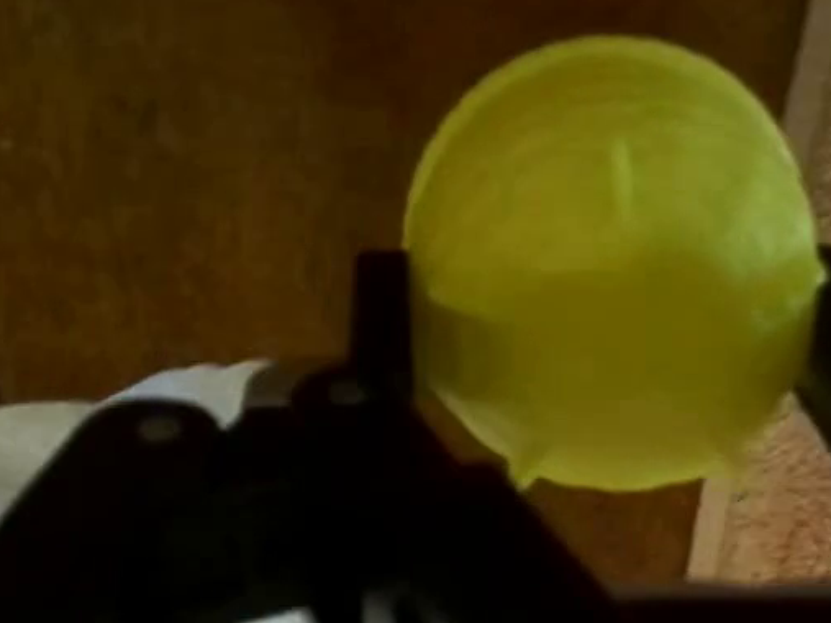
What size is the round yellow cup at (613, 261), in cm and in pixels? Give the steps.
True size ≈ 5.7 cm
Opposite edges: (593, 36), (635, 488)
Apparent size = √((635 - 593)² + (488 - 36)²) = 454 px
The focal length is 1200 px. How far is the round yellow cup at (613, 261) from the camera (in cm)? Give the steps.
Distance = focal length × true size / apparent size = 1200 × 5.7 / 454 = 15.1 cm
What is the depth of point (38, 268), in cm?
21.2
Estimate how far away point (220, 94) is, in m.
0.20
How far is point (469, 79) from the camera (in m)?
0.20
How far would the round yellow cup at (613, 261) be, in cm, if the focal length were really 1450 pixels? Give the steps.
Distance = focal length × true size / apparent size = 1450 × 5.7 / 454 = 18.2 cm
